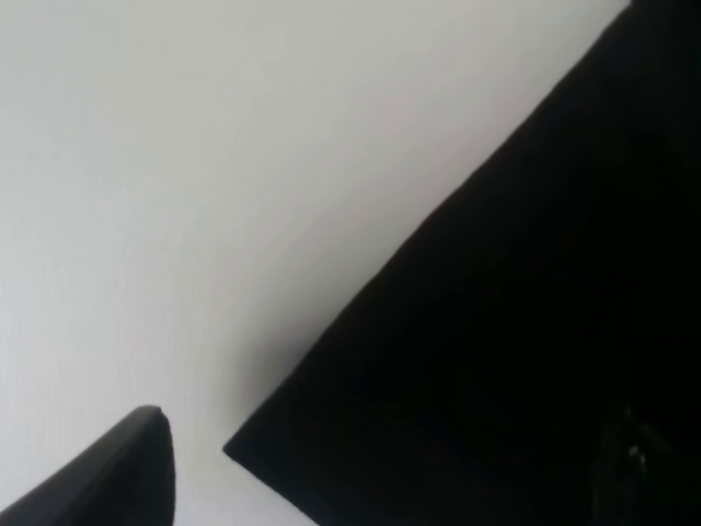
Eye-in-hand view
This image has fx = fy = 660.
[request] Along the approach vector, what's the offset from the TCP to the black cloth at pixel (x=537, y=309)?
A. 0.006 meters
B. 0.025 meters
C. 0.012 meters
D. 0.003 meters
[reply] B
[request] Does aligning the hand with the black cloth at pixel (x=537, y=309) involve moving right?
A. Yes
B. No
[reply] A
